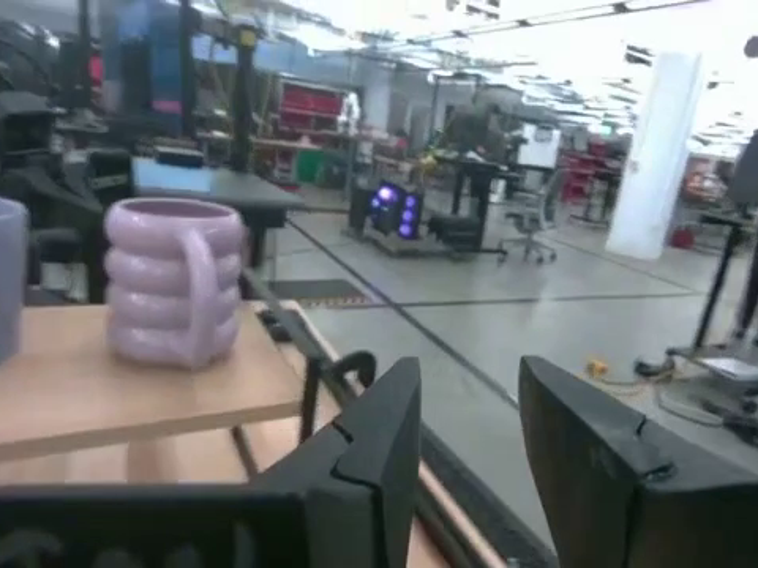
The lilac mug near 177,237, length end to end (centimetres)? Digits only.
12.1

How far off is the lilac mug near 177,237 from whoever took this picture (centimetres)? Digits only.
32.2

